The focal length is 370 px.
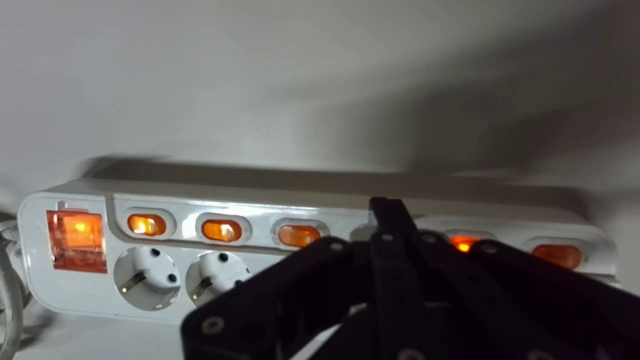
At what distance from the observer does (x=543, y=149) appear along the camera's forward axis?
0.657 ft

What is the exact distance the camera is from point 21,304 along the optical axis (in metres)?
0.23

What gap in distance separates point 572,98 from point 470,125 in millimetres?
53

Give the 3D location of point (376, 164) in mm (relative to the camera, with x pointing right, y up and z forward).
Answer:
(32, 10, 212)

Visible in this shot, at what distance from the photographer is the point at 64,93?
223 millimetres

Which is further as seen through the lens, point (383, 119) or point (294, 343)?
point (383, 119)

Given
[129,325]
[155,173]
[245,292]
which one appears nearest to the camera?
[245,292]

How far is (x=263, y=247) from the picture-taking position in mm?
196

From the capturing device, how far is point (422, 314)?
83 millimetres

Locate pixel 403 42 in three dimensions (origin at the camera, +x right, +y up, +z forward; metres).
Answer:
(0.044, 0.074, 0.196)

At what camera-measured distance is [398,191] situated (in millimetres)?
214

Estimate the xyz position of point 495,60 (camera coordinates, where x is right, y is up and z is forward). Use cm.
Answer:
(9.2, 6.4, 19.3)

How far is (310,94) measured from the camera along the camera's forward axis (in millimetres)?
207

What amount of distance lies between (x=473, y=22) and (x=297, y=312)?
171 millimetres

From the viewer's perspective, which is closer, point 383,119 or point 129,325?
point 383,119

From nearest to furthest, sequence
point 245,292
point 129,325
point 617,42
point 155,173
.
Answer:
point 245,292
point 617,42
point 155,173
point 129,325

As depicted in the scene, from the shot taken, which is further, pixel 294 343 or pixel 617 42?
pixel 617 42

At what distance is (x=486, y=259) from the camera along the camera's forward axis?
0.12 m

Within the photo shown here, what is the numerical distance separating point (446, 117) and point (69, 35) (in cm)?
22.3

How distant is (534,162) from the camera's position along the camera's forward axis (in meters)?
0.20

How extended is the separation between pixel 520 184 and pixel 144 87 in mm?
224

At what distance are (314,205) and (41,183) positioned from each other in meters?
0.19

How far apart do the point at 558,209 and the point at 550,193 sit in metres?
0.01
